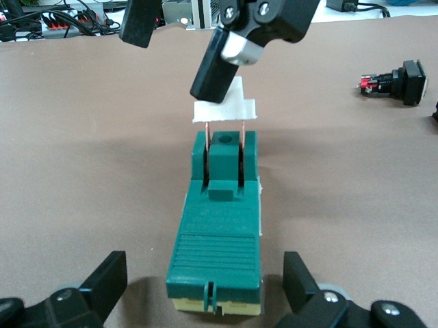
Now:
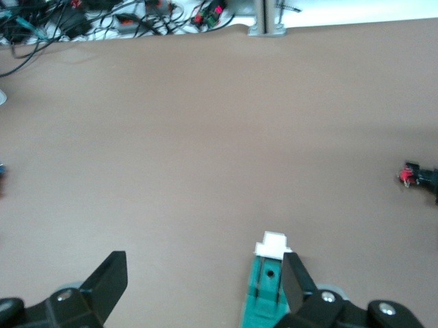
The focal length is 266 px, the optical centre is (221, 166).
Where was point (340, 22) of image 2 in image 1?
hidden
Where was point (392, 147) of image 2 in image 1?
[343, 77]
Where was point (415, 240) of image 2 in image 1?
[399, 132]
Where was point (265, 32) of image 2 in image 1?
[202, 27]
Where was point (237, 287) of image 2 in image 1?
[175, 205]
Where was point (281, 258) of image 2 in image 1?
[239, 128]
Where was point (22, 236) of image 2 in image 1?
out of view
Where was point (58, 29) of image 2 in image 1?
out of view
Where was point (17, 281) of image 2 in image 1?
out of view
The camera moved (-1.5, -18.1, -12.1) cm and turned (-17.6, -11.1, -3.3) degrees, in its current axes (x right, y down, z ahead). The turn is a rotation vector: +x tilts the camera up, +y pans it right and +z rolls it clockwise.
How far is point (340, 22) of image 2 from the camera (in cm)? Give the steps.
Same point in image 1: hidden, so can't triangulate
Estimated depth ≈ 58.1 cm
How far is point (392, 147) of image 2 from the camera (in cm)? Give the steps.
Same point in image 1: (343, 77)
Lens distortion: small
Corrected for the turn = (343, 77) rotated by (17.6, 11.1, 3.3) degrees = (454, -38)
Disparity in y = -38 − 147 = -185 px
Pixels from centre = -38 − 166 = -204 px
Depth = (focal length × move down − pixels from centre × move ahead) ÷ disparity = (266 × (-18.1) − (-204) × (-12.1)) ÷ (-185) = (-4814.6 − 2468.4) ÷ (-185) = -7283 ÷ (-185) = 39.4 cm
